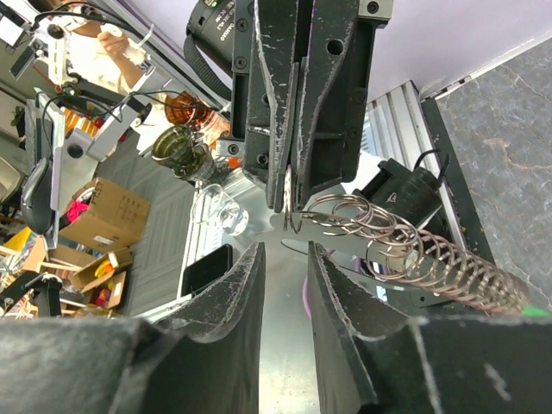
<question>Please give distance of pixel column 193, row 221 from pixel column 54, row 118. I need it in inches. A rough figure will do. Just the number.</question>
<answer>18</answer>
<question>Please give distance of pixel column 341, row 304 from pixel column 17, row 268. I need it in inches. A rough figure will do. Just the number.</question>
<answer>136</answer>
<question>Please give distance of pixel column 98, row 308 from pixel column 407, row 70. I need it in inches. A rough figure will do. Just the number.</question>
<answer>104</answer>
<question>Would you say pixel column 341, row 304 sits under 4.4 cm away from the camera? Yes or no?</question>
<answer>No.</answer>
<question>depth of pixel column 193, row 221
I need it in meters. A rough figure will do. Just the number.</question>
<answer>0.93</answer>
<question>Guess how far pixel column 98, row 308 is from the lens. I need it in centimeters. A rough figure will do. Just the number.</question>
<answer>262</answer>
